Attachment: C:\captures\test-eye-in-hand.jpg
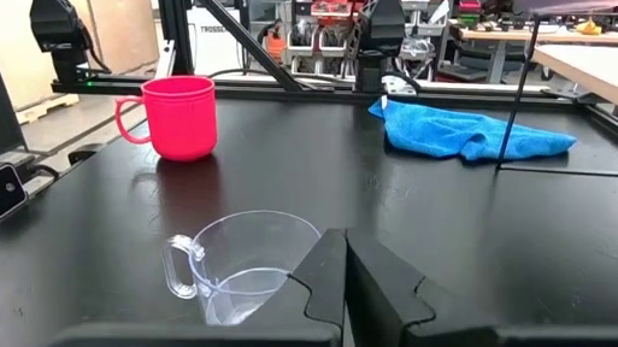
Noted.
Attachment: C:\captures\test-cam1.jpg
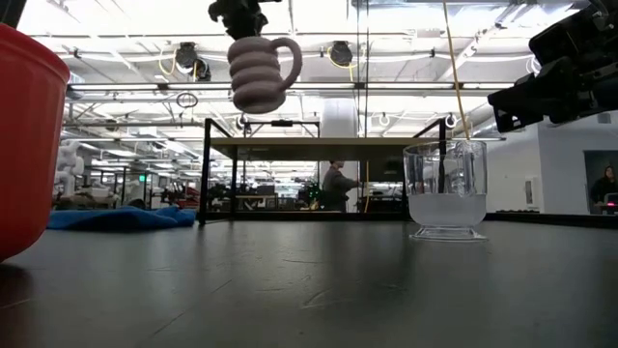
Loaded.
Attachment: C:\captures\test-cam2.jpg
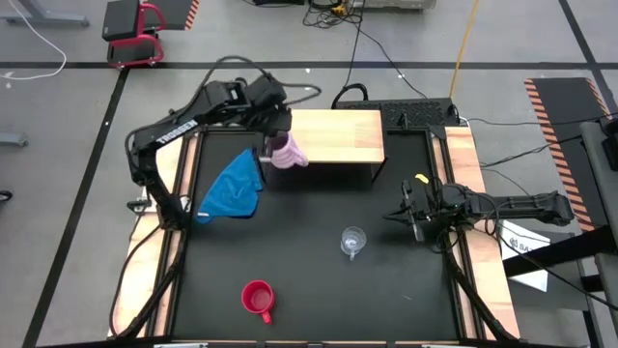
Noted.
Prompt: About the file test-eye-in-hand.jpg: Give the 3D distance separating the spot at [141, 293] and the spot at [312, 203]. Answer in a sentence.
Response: A string stretched from the spot at [141, 293] to the spot at [312, 203] would measure 7.3 in.

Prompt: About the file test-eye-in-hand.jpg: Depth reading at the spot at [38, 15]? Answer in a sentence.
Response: Measured from the camera, the spot at [38, 15] is 27.3 in away.

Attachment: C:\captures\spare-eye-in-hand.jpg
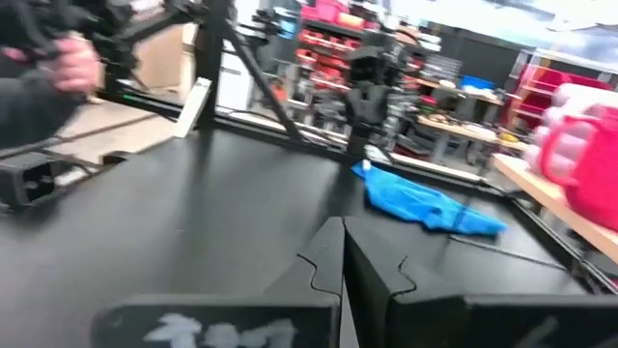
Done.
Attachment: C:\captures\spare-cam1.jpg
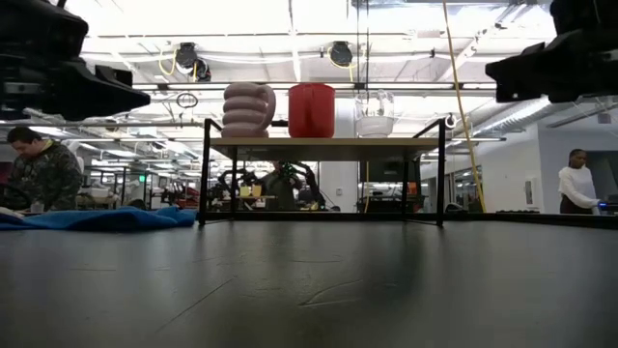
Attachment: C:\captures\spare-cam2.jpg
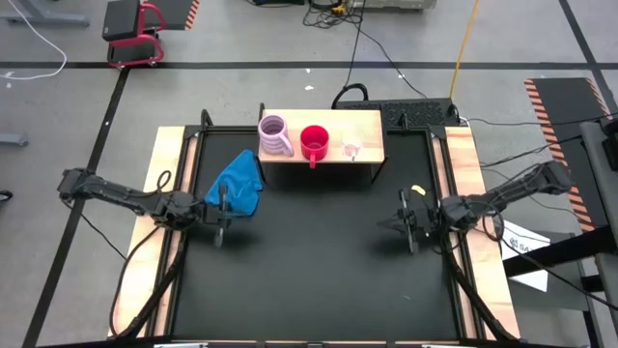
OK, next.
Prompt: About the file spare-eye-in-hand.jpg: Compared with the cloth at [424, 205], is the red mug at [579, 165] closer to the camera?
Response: Yes.

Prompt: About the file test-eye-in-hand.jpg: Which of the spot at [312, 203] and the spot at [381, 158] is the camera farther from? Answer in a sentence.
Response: Of the spot at [312, 203] and the spot at [381, 158], the more distant from the viewpoint is the spot at [381, 158].

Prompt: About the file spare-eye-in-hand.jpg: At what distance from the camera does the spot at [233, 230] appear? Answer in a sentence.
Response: The distance from the camera to the spot at [233, 230] comes out to 15.6 in.

